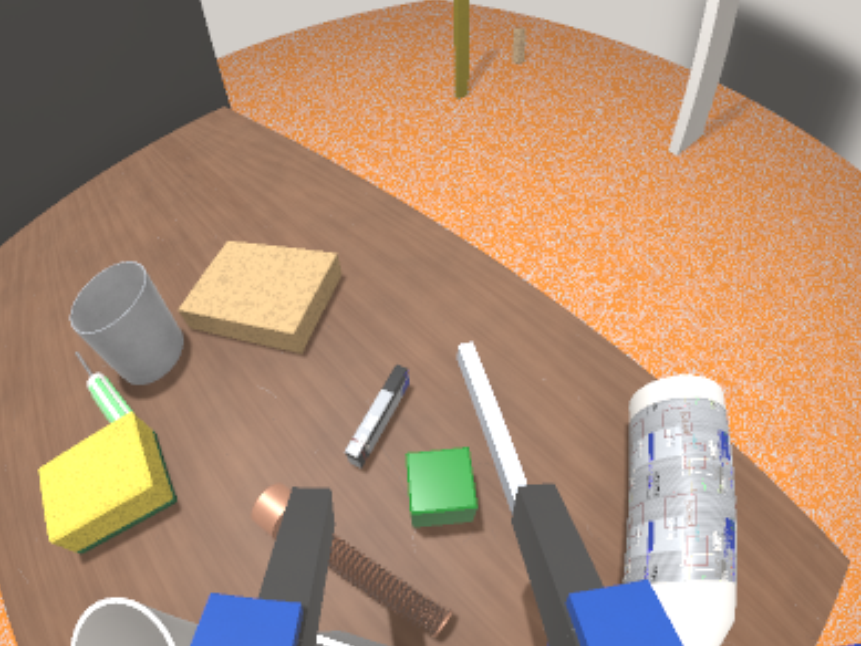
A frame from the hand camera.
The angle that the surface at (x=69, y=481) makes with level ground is 0°.
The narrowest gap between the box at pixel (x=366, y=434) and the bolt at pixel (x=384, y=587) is 3.8cm.
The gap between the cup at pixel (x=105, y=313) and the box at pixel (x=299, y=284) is 0.7cm.
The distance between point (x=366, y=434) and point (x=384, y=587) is 9.4cm.
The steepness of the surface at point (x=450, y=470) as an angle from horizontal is 0°.
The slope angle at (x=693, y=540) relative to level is 19°.
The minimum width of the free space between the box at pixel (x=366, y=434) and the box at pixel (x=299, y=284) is 7.8cm.
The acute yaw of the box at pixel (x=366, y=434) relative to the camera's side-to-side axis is 66°.
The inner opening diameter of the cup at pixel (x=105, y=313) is 7.2cm.
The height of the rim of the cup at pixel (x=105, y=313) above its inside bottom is 7.1cm.
